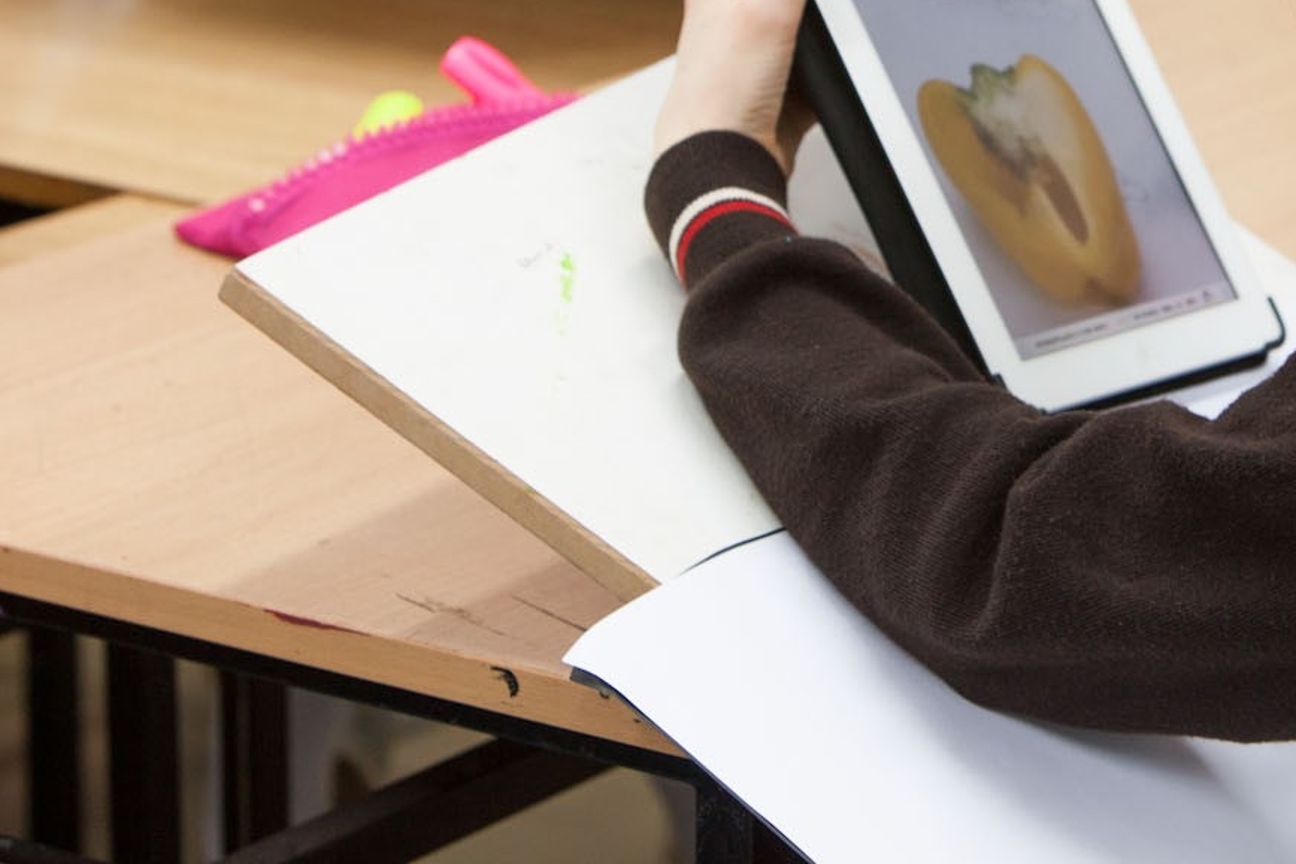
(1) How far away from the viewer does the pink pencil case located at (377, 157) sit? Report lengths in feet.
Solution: 5.3 ft
